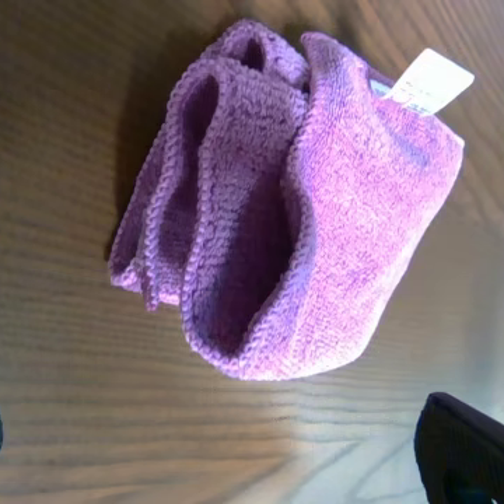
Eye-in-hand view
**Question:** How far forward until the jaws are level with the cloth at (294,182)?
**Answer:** It's 5.3cm.

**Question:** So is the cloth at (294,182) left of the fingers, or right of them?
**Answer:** Pretty sure it's right.

